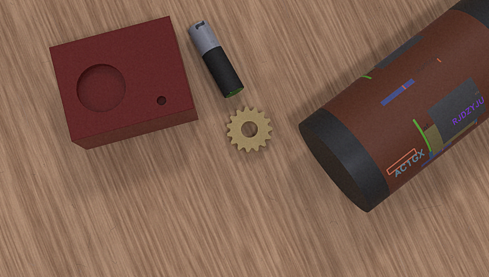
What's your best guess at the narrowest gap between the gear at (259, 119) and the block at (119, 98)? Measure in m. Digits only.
0.019

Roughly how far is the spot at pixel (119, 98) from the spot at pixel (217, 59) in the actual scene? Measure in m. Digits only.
0.067

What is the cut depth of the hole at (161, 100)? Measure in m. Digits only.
0.006

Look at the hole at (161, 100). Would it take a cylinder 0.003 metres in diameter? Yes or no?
Yes.

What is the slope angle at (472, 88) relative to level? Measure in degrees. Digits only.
22

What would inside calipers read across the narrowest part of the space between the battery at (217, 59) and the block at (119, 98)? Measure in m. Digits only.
0.008

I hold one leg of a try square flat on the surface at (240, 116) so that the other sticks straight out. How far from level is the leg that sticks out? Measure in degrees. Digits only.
90

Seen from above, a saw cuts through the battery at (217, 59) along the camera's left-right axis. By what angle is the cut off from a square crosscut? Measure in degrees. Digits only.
28

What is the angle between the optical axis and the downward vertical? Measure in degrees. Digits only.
8

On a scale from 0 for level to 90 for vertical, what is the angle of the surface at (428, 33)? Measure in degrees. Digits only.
57

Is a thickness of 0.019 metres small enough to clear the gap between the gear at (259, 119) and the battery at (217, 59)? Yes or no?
No.

